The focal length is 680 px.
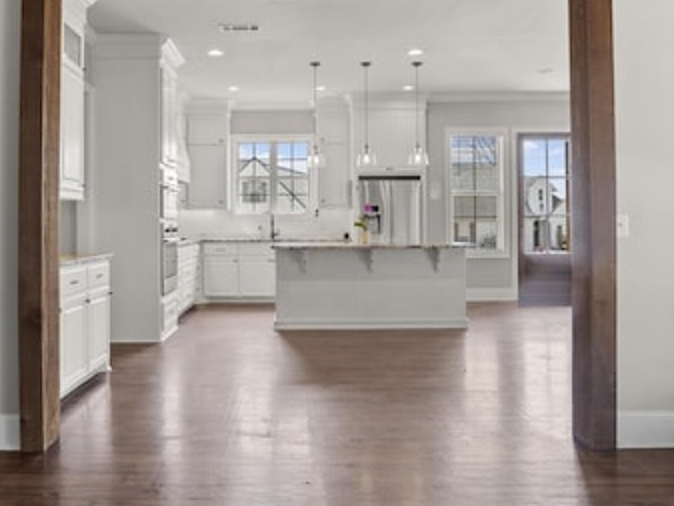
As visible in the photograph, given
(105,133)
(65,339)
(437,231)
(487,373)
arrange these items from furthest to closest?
1. (437,231)
2. (105,133)
3. (487,373)
4. (65,339)

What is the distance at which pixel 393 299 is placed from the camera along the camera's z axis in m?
7.23

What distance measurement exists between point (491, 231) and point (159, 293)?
5.18 m

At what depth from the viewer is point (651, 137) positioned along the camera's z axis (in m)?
3.30

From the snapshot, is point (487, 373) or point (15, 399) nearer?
point (15, 399)

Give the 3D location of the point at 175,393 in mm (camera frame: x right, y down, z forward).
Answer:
(-1042, 892, 4353)

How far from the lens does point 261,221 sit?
10090 mm

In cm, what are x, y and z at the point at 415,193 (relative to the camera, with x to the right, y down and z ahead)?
(104, -82, 930)

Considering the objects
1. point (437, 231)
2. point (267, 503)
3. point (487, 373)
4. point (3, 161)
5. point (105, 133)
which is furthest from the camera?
point (437, 231)

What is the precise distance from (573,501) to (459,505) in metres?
0.44

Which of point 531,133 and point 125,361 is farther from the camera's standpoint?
point 531,133

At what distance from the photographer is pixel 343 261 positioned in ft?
23.5

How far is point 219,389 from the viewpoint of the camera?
447 centimetres

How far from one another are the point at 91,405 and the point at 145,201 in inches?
100

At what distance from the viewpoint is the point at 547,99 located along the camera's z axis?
31.6ft

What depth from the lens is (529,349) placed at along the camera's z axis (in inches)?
236

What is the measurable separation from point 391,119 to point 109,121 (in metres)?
4.38

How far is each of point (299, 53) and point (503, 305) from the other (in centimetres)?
444

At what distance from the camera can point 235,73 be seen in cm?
795

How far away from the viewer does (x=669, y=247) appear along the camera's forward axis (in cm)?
333

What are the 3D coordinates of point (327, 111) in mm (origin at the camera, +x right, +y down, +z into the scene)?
(-155, -2038, 9705)

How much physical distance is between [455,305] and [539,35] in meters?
2.83

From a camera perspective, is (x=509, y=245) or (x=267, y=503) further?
(x=509, y=245)
